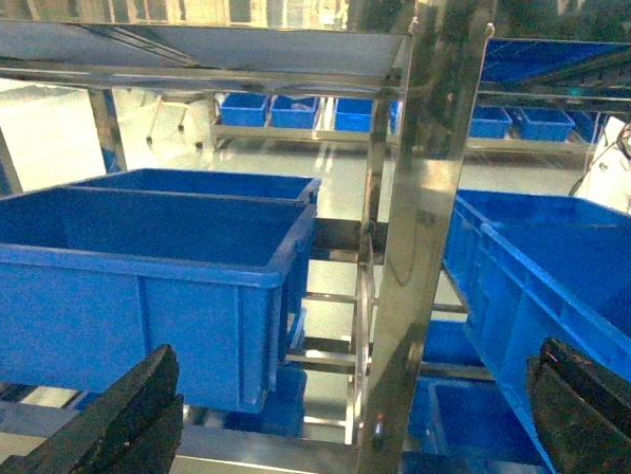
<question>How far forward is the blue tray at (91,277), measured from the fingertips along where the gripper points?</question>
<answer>Approximately 11.1 inches</answer>
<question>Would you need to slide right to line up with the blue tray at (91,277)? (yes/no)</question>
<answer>No</answer>
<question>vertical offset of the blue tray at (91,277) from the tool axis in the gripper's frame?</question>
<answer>6.2 inches down</answer>
